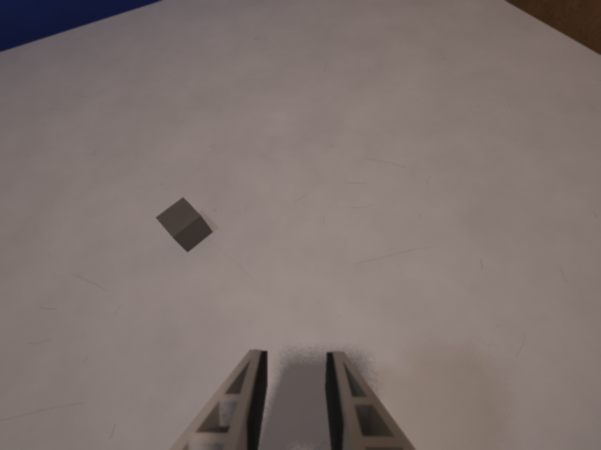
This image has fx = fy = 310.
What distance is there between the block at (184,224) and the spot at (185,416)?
about 5.0 inches

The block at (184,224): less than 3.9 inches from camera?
no

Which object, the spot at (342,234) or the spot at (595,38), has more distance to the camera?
the spot at (595,38)

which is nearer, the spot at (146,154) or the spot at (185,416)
the spot at (185,416)

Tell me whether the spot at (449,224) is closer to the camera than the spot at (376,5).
yes

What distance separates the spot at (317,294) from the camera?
about 8.7 inches

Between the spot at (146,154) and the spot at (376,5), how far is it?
about 13.8 inches

